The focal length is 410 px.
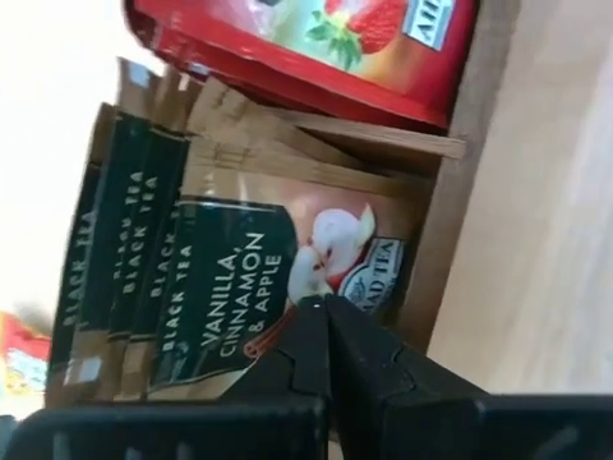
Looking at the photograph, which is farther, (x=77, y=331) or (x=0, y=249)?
(x=0, y=249)

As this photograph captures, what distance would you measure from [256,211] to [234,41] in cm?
3.7

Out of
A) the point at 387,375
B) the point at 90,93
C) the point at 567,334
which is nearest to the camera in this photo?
the point at 387,375

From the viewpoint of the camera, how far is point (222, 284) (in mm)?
93

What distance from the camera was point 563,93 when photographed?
0.435ft

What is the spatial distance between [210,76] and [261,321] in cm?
5.8

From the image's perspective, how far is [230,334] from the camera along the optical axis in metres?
0.097

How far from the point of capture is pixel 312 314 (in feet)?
0.297

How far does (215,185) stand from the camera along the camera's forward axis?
3.51 inches

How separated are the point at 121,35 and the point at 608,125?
0.183m

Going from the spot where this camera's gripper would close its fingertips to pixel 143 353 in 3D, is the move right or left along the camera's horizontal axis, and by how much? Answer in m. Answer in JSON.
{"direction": "left", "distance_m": 0.039}

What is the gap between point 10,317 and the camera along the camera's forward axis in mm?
178

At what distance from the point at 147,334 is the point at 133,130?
0.043 meters

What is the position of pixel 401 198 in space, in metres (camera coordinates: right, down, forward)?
(0.029, -0.009, 0.127)

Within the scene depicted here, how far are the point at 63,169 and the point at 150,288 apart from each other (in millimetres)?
128

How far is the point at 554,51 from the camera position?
5.25 inches

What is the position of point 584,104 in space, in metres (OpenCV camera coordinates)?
(0.085, -0.038, 0.131)

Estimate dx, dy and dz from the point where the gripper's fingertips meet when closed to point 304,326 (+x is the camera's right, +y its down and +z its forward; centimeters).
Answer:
(-0.4, -0.1, -2.5)

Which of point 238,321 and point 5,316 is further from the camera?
point 5,316

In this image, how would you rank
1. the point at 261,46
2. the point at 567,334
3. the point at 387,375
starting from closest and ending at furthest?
1. the point at 387,375
2. the point at 261,46
3. the point at 567,334

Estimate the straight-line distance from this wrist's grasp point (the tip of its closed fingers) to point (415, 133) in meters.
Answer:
0.054

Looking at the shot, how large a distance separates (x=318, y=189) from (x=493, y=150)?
67mm

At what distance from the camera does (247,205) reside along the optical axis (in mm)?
94

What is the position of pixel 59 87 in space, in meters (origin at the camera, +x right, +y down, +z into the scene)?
(-0.113, -0.065, 0.182)

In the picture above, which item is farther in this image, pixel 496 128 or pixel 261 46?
pixel 496 128

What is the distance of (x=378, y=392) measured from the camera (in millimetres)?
62

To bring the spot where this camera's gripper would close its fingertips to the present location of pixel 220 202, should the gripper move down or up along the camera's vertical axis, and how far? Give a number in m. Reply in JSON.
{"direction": "up", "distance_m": 0.026}
